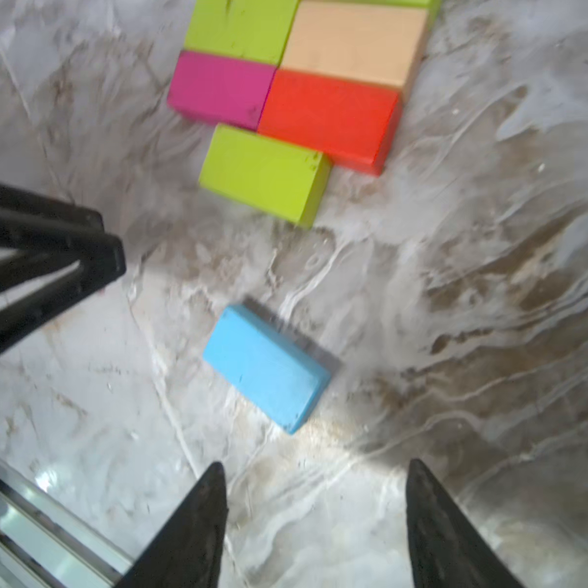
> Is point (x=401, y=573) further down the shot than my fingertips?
Yes.
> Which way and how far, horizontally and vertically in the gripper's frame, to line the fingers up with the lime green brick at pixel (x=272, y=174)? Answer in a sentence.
Shift 0.9 inches left and 2.6 inches up.
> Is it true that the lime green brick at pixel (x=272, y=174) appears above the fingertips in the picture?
Yes.
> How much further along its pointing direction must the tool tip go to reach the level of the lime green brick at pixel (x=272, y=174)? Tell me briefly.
Approximately 3.7 inches.
